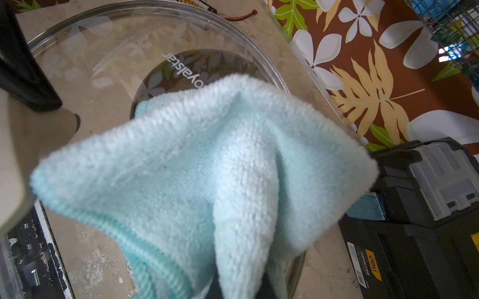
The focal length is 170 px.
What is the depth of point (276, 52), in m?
0.522
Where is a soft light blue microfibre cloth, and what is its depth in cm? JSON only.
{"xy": [223, 180], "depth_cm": 6.6}
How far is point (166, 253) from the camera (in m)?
0.067
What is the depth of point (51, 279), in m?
0.301
